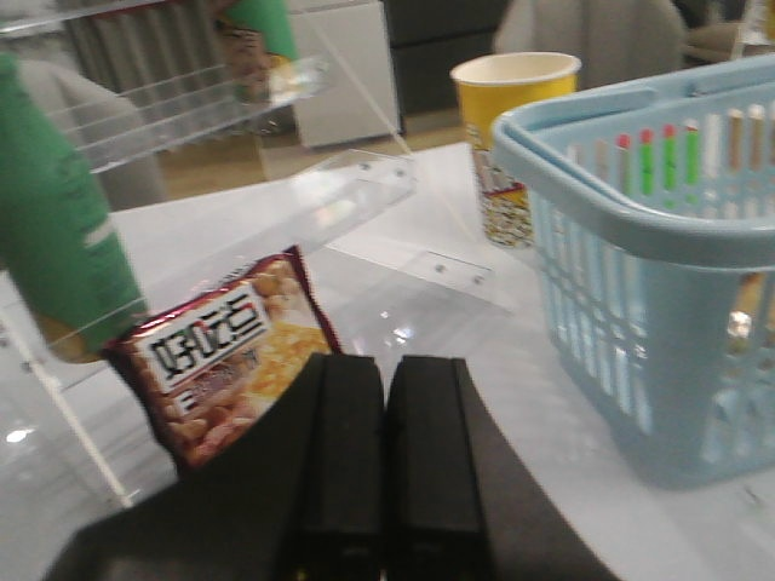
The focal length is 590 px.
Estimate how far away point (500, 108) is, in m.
0.559
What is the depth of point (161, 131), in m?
0.451
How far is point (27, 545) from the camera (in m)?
0.377
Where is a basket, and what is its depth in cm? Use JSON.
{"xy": [647, 174], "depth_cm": 46.9}
